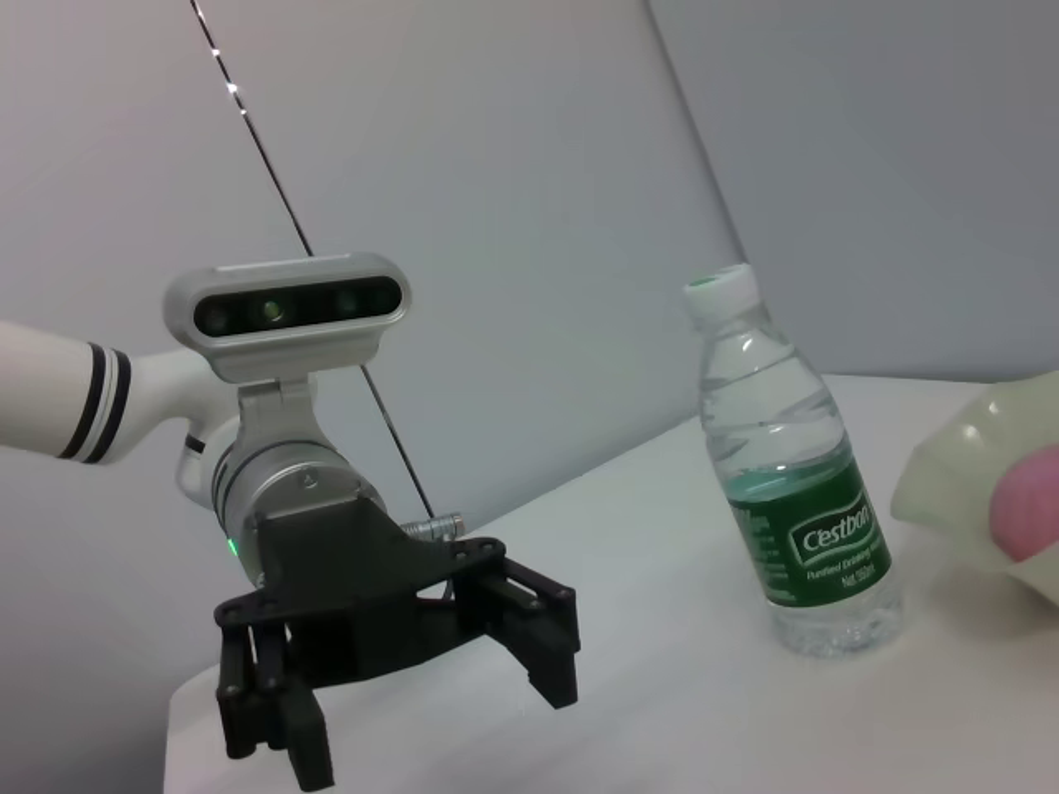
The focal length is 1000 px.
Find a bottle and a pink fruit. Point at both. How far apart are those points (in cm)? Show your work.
Bottle: pixel (778, 442), depth ≈ 42.3 cm
Pink fruit: pixel (1023, 505), depth ≈ 40.6 cm
Difference in the image plane ≈ 9.7 cm
Depth difference = 42.3 − 40.6 = 1.7 cm
Distance = √(difference in the image plane² + depth difference²) = √(9.7² + 1.7²) = 9.8 cm
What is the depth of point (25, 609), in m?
0.763
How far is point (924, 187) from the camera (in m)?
0.676
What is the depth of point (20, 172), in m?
0.739
